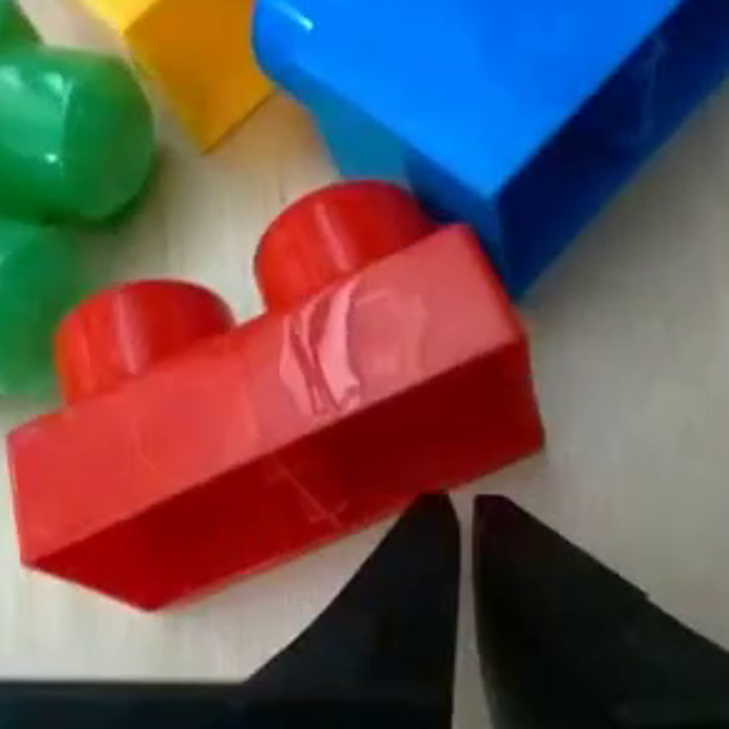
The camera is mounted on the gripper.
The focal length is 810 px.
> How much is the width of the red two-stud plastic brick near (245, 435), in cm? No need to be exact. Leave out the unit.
4
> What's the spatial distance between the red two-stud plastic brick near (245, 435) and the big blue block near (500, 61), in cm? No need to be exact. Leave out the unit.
6
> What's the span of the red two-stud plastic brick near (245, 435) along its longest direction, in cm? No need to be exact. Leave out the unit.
6
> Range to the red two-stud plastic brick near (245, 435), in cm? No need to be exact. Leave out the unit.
9
